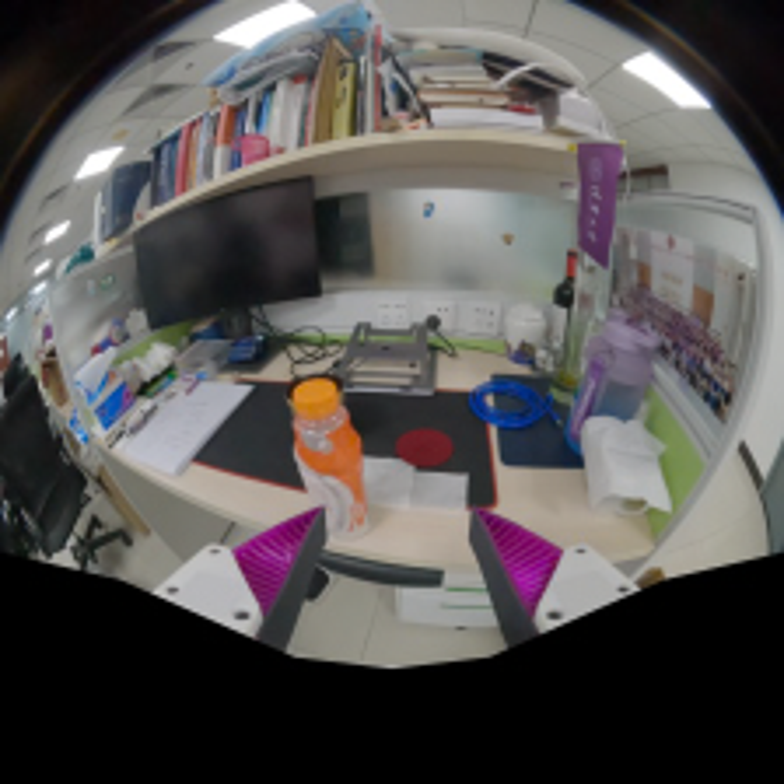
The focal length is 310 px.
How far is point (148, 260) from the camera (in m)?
0.560
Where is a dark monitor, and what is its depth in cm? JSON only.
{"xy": [232, 253], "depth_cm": 62.3}
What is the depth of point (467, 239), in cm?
64.5
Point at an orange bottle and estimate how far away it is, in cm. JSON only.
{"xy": [327, 449], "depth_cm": 27.0}
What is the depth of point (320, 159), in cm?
42.5
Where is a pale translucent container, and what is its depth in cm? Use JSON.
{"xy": [621, 362], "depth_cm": 30.3}
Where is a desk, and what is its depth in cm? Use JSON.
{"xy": [421, 526], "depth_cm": 36.1}
